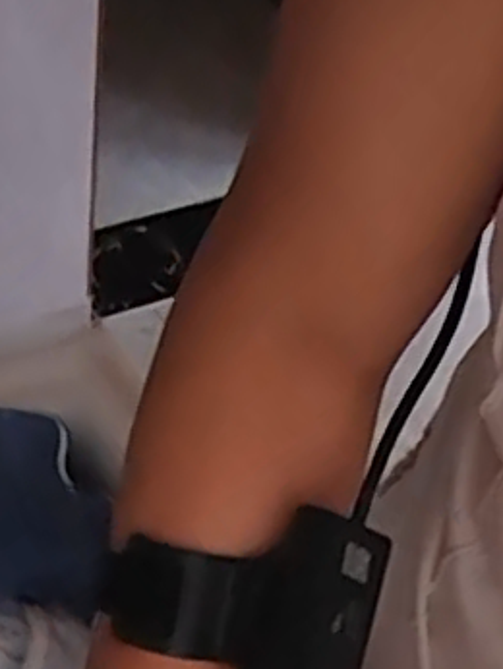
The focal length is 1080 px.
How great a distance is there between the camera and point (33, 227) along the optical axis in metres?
1.589

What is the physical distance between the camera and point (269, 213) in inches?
14.27

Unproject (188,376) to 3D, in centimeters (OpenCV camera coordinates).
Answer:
(-2.2, 1.5, 37.7)

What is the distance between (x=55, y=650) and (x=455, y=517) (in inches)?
8.67

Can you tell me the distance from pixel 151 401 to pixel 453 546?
13.8cm

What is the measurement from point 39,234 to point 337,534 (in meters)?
1.319

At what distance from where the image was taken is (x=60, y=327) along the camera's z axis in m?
1.726

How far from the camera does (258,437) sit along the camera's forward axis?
0.374m

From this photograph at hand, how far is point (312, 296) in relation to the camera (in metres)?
0.361

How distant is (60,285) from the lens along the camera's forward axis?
168.1 cm

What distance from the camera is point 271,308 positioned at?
36.6 cm

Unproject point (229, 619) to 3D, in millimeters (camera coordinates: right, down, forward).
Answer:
(-7, 95, 355)

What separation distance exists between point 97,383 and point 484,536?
28.4 cm

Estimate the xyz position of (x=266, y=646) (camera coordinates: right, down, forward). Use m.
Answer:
(0.005, 0.100, 0.340)

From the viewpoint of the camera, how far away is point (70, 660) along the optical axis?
528mm

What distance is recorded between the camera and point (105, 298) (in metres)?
1.872
